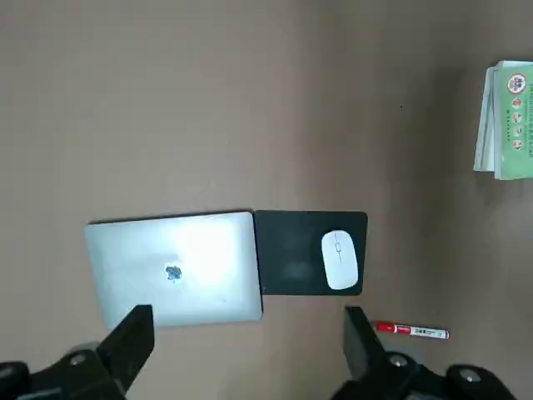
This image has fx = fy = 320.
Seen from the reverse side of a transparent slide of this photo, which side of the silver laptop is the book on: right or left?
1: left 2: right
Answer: 1
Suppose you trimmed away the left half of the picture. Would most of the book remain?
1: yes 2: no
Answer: 1
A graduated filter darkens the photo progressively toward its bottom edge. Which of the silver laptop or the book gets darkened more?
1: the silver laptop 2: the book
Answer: 1
